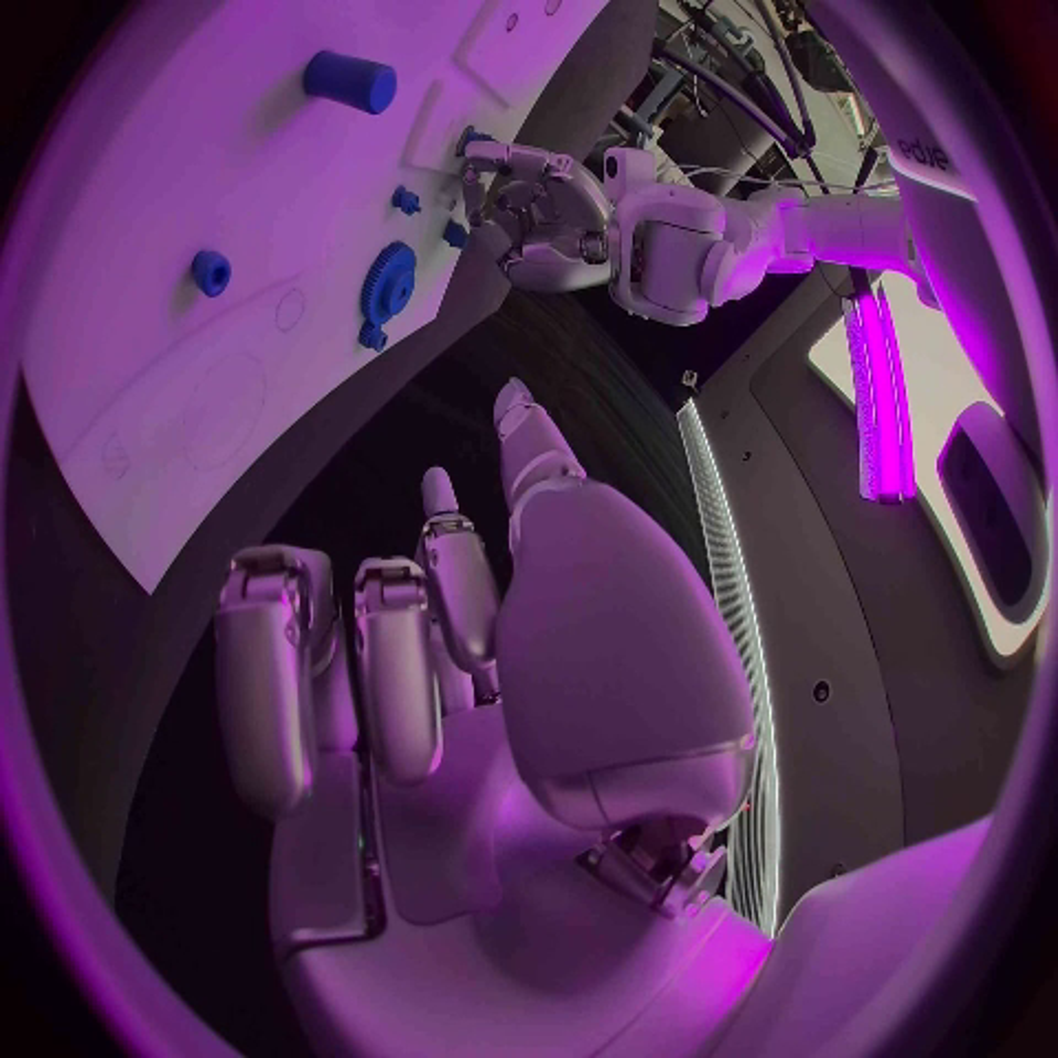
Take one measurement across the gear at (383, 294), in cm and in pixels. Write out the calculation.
Physical size ≈ 7.8 cm
Endpoints: (360, 342), (407, 247)
Apparent size = √((407 − 360)² + (342 − 247)²) = 106 px
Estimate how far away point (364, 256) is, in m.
0.16
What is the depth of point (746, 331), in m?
2.14
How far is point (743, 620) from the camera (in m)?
1.33
